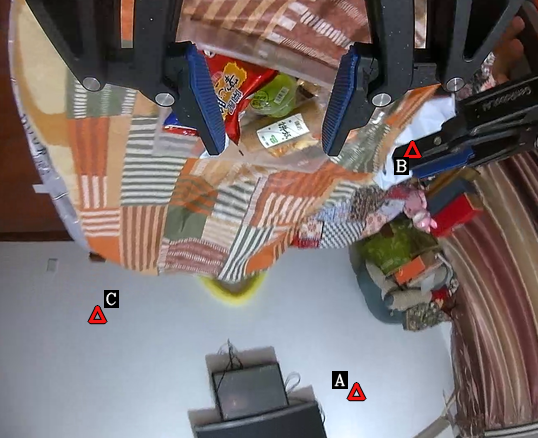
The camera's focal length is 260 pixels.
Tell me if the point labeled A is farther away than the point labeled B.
yep
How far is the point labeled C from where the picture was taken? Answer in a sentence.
The point labeled C appears at a camera distance of 1214 mm.
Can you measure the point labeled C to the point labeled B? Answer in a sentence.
The vector from the point labeled C to the point labeled B has a length of 1677 mm.
